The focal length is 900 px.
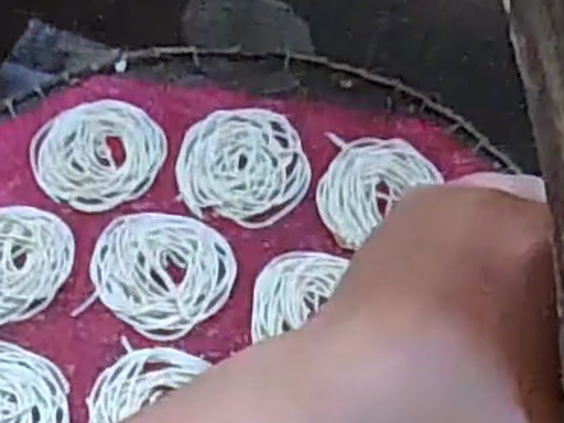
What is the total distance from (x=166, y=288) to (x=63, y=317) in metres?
0.054

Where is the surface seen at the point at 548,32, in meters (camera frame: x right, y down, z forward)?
(0.052, -0.035, 0.182)

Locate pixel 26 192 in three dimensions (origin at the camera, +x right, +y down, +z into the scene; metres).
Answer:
(-0.140, -0.010, 0.486)

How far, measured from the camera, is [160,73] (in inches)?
21.66

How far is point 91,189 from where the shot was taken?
0.491 metres

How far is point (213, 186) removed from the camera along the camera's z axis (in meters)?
0.499

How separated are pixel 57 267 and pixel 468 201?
272mm

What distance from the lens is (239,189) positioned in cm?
50.2

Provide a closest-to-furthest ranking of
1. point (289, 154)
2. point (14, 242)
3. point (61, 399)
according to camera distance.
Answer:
1. point (61, 399)
2. point (14, 242)
3. point (289, 154)

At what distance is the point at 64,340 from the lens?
0.443 m

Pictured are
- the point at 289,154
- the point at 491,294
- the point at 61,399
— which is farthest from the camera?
the point at 289,154

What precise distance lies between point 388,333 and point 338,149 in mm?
281

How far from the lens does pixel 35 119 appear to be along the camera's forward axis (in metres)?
0.521

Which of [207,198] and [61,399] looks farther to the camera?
[207,198]

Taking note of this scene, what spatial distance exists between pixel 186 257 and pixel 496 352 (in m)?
0.256

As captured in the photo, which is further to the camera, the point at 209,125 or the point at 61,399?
the point at 209,125

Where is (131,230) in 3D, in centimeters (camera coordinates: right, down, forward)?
(-8.1, 1.0, 47.8)

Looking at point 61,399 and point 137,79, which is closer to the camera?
point 61,399

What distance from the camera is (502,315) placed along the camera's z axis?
23.8cm

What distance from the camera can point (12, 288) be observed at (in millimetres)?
452

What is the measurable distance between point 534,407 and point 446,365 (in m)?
0.025

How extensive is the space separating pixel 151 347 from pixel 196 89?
6.81 inches

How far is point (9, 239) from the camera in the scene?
18.44 inches
